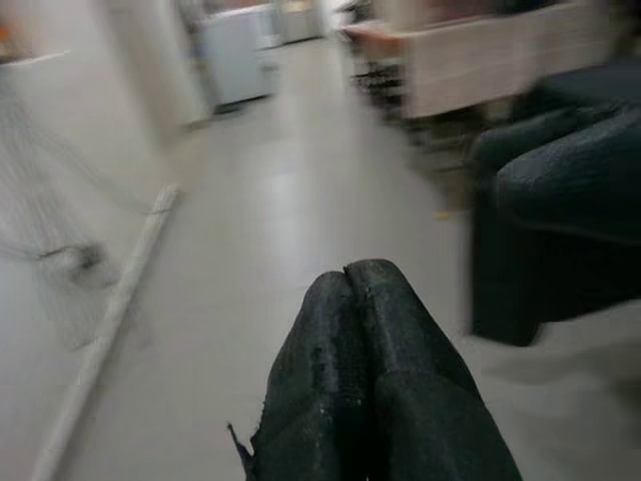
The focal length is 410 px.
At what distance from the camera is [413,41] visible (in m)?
1.025

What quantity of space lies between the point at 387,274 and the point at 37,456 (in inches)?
42.36

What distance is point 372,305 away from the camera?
0.248 feet

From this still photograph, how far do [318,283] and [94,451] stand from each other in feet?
3.542

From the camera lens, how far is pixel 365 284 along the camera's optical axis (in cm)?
8.1

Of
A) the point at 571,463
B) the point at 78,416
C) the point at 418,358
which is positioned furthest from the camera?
the point at 78,416

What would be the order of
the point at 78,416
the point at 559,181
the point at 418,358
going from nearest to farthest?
the point at 418,358
the point at 559,181
the point at 78,416

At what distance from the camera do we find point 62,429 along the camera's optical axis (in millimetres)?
908

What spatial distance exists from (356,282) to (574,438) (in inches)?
37.93

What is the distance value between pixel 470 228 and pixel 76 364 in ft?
3.200

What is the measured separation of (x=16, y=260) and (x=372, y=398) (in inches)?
41.69

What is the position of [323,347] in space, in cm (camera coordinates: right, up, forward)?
(-0.1, -1.6, 6.5)

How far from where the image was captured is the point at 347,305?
7.6 cm

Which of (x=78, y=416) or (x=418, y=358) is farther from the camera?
(x=78, y=416)

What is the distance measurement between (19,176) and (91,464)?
0.666 metres

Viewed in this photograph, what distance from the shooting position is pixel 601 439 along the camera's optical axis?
2.668 feet

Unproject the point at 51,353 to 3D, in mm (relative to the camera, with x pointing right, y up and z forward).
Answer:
(-634, -249, 927)

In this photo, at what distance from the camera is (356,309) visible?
0.253ft

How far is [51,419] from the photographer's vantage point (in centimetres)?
89.9

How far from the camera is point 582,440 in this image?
816 mm

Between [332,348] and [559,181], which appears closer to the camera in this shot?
[332,348]

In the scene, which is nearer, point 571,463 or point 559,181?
point 559,181

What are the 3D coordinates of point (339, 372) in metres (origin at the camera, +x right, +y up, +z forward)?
(0.002, -0.019, 0.062)
